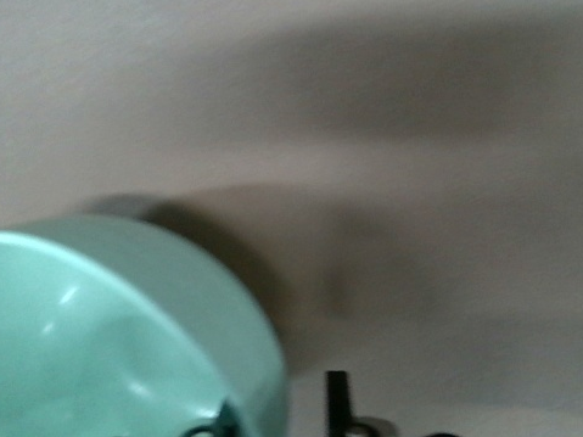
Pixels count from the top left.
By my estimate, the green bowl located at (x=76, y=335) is 206 mm from the camera.
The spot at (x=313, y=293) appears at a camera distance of 169 mm.
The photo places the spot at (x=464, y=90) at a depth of 122 mm.
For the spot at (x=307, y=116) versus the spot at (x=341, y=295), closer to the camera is the spot at (x=307, y=116).
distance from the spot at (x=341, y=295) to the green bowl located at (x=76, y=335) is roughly 119 mm
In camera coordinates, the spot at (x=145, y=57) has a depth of 157 mm.
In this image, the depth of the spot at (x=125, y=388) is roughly 211 mm.
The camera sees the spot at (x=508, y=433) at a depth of 159 mm.
